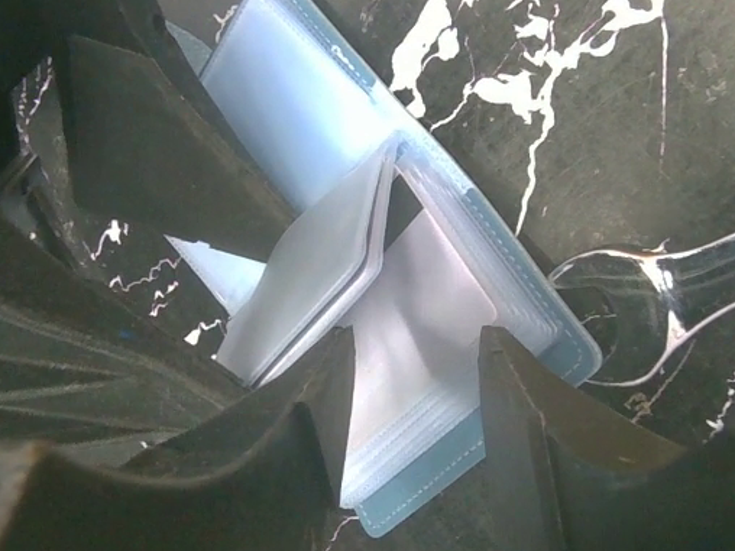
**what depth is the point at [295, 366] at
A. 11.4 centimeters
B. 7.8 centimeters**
A. 11.4 centimeters

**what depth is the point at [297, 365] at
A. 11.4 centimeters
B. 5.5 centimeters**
A. 11.4 centimeters

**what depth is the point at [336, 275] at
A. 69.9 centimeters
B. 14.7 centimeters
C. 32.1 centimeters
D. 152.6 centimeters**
B. 14.7 centimeters

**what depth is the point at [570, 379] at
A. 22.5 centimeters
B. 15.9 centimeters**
B. 15.9 centimeters

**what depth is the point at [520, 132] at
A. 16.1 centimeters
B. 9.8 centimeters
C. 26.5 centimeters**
A. 16.1 centimeters

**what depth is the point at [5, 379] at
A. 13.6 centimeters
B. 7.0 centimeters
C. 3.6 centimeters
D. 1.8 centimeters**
A. 13.6 centimeters

